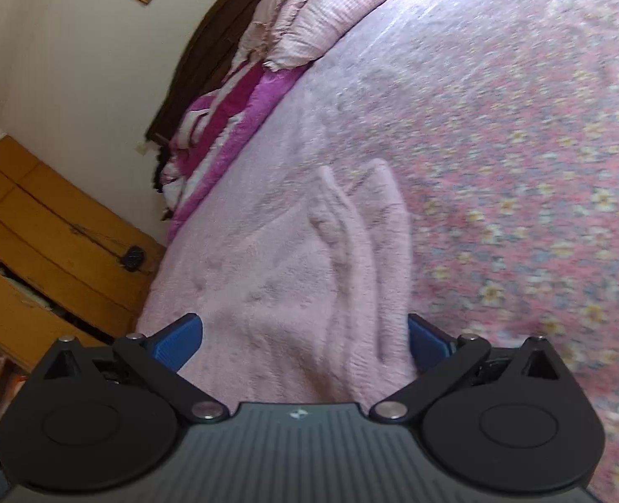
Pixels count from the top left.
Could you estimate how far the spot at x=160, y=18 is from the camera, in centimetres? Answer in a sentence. From where the picture was taken, the spot at x=160, y=18 is about 148.3 centimetres away.
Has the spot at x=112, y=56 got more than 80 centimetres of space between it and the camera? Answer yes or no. Yes
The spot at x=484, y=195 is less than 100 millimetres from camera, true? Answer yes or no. No
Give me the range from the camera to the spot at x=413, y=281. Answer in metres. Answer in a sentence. From the viewpoint of this photo, the spot at x=413, y=281 is 0.156 metres away.
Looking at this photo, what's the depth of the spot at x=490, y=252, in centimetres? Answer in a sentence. The spot at x=490, y=252 sits 12.6 centimetres from the camera.
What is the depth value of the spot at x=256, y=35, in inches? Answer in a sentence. Looking through the camera, the spot at x=256, y=35 is about 50.7 inches away.
